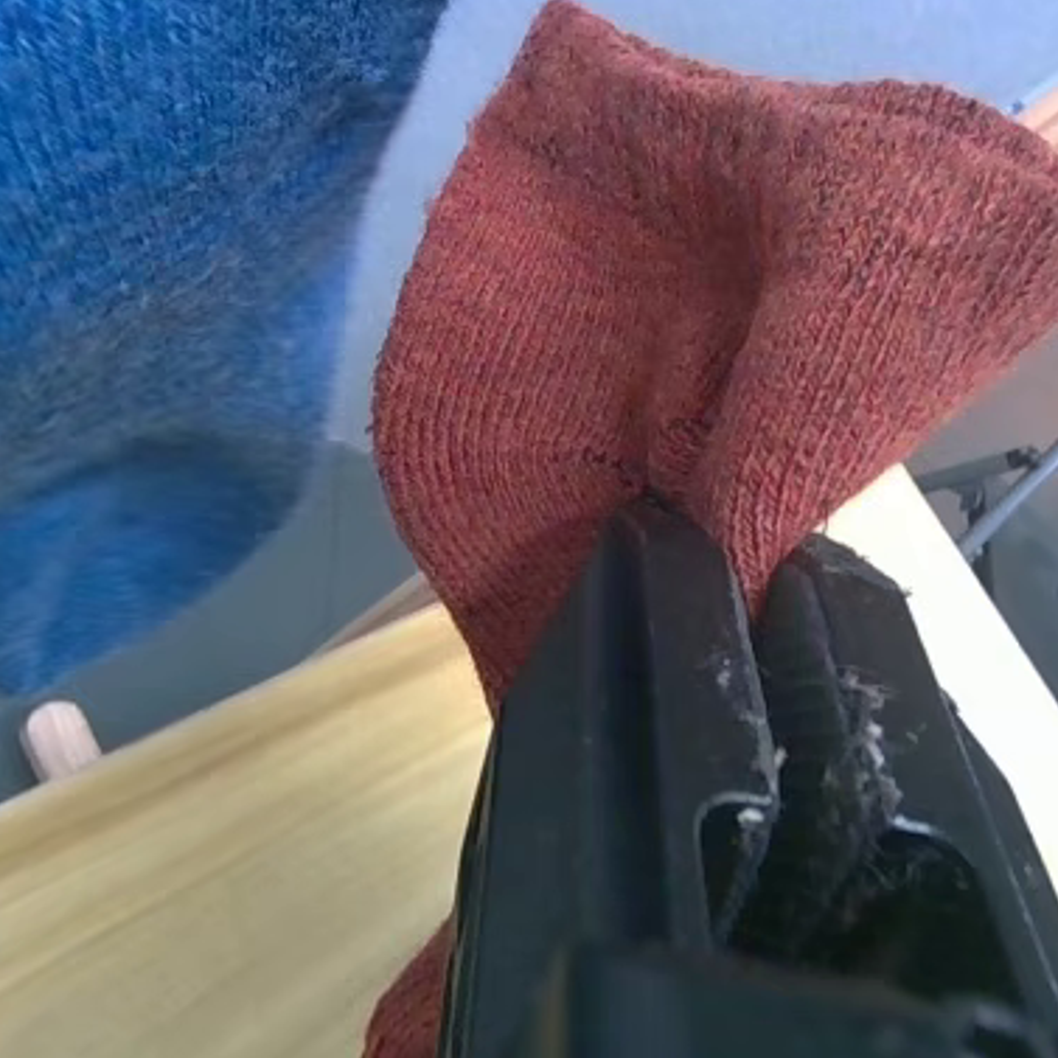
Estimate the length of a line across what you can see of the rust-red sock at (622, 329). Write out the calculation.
Actual span ≈ 5.9 cm
Endpoints: (406, 531), (889, 83)
Span in pixels = sqrt((889 - 406)^2 + (531 - 83)^2) = 659 px
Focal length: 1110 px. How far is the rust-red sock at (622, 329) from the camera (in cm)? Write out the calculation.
Depth = focal length * actual span / span in pixels = 1110 * 5.9 / 659 = 9.9 cm
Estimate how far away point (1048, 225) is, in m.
0.080
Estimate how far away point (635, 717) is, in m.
0.065
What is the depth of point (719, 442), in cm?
9.1
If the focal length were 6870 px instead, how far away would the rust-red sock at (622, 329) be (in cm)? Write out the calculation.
Depth = focal length * actual span / span in pixels = 6870 * 5.9 / 659 = 61.5 cm
